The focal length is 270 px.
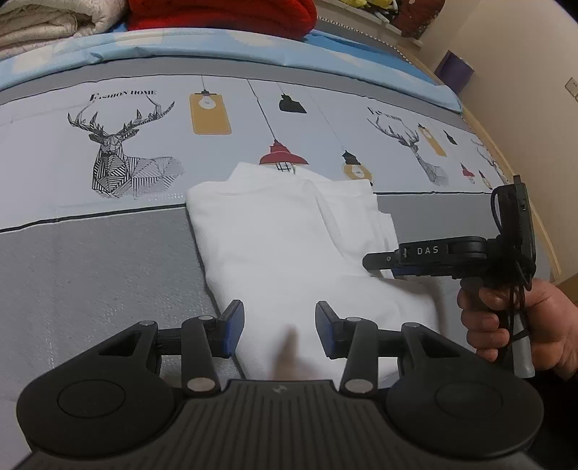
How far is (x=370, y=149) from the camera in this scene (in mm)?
503

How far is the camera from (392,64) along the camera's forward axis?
36.96 inches

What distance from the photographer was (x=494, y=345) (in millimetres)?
184

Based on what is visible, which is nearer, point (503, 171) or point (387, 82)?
point (387, 82)

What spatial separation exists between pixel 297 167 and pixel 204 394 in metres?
0.380

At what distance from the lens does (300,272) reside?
0.929 feet

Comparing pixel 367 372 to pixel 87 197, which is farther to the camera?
pixel 87 197

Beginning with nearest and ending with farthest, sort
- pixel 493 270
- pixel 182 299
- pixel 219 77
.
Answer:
pixel 493 270, pixel 182 299, pixel 219 77

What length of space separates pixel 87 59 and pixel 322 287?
25.89 inches

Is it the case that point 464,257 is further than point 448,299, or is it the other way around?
point 448,299

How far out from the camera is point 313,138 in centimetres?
45.5

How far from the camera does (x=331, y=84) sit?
60.6cm

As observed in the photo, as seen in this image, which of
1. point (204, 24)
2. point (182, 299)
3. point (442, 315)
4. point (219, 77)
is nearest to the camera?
point (182, 299)

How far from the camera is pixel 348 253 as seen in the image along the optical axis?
0.312 meters

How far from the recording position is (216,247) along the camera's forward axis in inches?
10.77

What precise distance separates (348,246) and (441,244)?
0.122m

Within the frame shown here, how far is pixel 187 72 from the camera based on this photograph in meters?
0.450

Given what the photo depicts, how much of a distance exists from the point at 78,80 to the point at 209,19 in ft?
1.391

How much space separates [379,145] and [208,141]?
357 millimetres

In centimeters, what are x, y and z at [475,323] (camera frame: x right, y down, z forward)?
(18.9, 7.9, 20.3)

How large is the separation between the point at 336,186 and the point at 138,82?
0.414 metres

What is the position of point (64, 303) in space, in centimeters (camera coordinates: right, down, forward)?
(-22.4, 6.3, 20.5)

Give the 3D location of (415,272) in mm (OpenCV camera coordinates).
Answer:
(138, 32, 252)
